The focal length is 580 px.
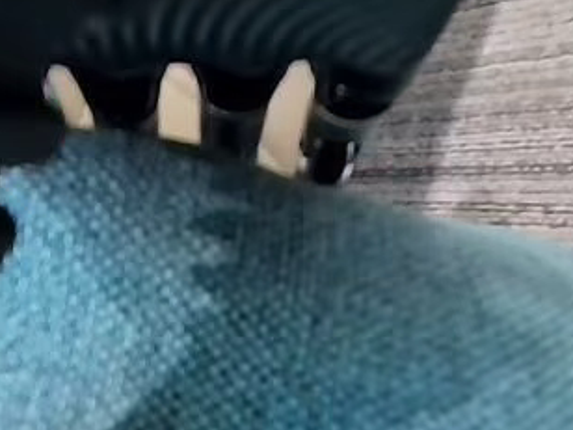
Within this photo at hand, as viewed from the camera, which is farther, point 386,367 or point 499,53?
point 499,53

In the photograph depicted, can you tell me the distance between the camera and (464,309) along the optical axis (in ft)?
0.373

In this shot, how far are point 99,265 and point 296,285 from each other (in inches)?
1.43

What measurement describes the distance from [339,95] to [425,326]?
0.050 meters

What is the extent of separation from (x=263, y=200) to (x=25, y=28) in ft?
0.235

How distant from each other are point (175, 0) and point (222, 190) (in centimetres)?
5.1

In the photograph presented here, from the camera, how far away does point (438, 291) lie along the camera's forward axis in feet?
0.379

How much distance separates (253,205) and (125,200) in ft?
0.082

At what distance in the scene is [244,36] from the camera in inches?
3.23

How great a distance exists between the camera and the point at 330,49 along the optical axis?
3.52 inches

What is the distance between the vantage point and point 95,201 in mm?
111

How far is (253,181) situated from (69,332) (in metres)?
0.049

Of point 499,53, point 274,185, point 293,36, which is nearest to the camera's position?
point 293,36

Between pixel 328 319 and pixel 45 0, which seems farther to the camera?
pixel 328 319

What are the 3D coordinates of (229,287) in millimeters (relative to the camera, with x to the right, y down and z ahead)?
(-10, 13, 105)

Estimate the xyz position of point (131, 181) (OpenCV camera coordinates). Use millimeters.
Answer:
(-30, -7, 115)

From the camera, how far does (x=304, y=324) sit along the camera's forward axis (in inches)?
4.07

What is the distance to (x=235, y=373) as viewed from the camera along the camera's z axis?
96 mm

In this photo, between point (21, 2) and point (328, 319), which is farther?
point (328, 319)

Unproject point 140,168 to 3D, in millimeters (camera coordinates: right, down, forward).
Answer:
(-29, -9, 118)

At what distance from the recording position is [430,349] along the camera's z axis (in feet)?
0.347

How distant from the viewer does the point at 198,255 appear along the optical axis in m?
0.108

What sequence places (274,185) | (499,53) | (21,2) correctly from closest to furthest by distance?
(21,2), (274,185), (499,53)
